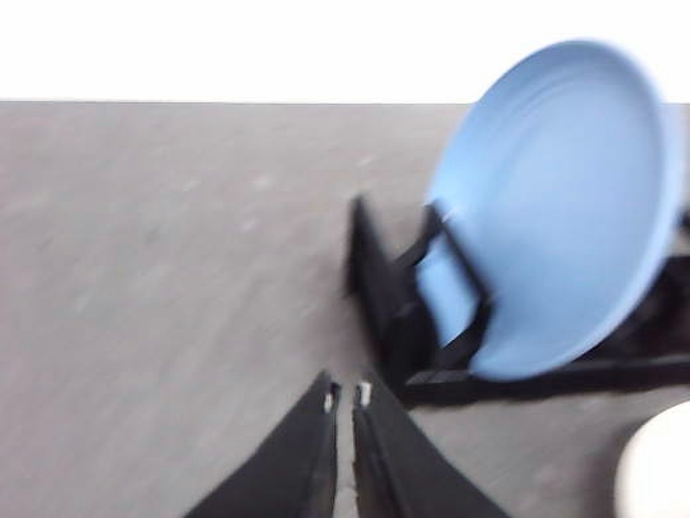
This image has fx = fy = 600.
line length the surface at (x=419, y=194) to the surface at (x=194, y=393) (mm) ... 302
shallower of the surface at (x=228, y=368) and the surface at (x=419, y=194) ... surface at (x=228, y=368)
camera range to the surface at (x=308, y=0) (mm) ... 658
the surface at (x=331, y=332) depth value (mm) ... 403
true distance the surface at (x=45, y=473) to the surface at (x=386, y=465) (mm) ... 276
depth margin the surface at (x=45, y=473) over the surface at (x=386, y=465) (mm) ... 216
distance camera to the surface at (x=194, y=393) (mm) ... 351
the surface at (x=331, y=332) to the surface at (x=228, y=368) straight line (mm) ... 72
